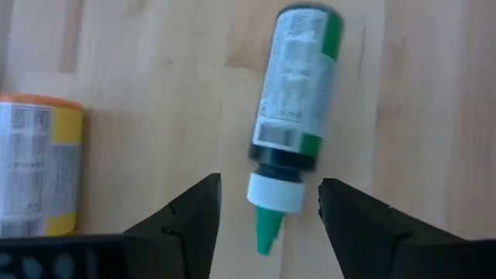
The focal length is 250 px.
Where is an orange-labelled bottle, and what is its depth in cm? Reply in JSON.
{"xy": [37, 167], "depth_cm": 12.3}
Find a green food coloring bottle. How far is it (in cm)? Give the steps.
Position in the image: (295, 108)
Edge pixels: (255, 121), (321, 135)
Size in the image = sqrt((321 - 255)**2 + (135 - 121)**2) = 67 px
Physical size ~ 3.4 cm
Distance = focal length * physical size / size in the image = 250 * 3.4 / 67 = 12.7 cm
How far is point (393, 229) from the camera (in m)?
0.063
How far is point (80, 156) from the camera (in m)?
0.156
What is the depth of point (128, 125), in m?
0.158
